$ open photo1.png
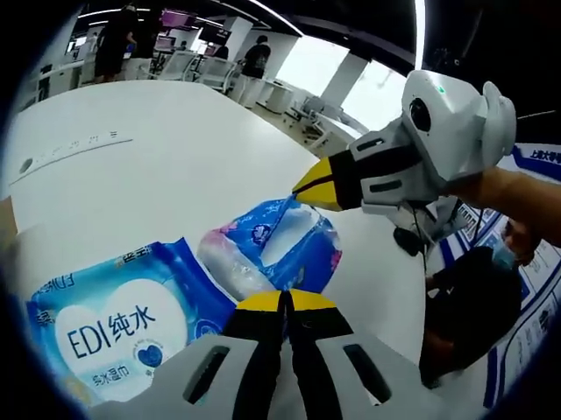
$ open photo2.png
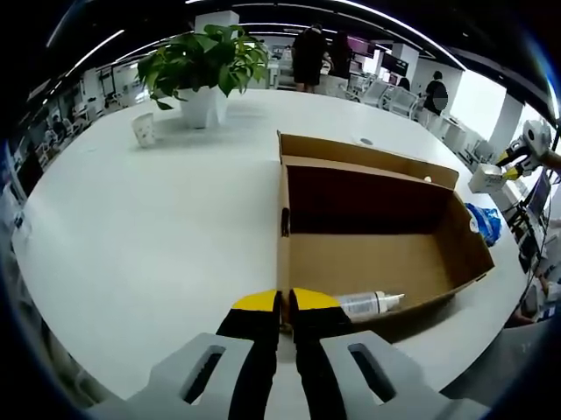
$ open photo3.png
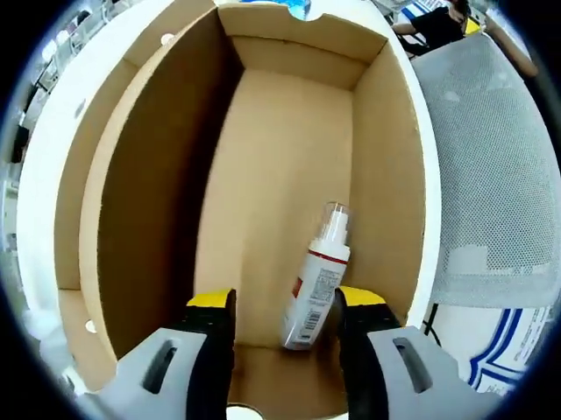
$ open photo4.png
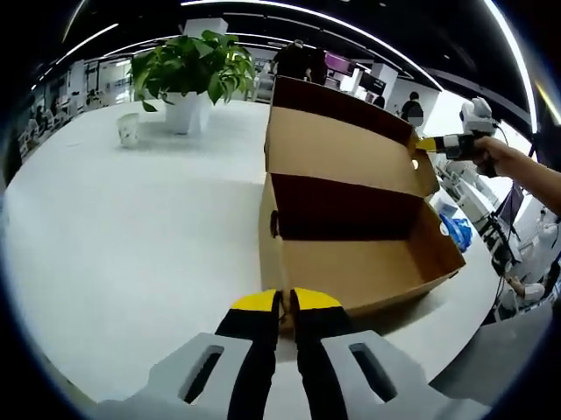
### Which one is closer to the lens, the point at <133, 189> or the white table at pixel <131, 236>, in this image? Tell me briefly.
The white table at pixel <131, 236> is closest.

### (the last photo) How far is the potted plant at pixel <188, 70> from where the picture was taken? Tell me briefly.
Its depth is about 0.29 meters.

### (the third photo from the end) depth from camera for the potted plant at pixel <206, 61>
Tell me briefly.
It's 0.28 meters away.

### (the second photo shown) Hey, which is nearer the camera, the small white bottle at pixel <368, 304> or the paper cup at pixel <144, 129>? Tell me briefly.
The small white bottle, it seems.

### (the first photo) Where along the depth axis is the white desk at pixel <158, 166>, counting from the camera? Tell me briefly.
It's roughly 0.21 meters from the lens.

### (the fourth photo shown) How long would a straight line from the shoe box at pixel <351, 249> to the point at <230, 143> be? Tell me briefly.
Approximately 0.39 meters.

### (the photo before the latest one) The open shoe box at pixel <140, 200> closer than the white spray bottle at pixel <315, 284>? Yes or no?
yes

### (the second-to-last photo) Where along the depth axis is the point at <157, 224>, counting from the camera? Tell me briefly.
0.10 meters from the camera.

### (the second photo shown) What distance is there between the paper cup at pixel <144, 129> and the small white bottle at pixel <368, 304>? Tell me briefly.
~0.58 meters

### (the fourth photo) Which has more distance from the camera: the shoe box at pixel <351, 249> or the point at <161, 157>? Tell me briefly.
Probably the point at <161, 157>.

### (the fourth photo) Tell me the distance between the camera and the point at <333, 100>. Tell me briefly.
Maybe 0.26 meters.

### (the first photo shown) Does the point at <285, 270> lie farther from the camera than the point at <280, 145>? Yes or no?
no

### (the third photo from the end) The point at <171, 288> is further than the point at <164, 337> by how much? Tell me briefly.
Around 0.04 meters deeper.

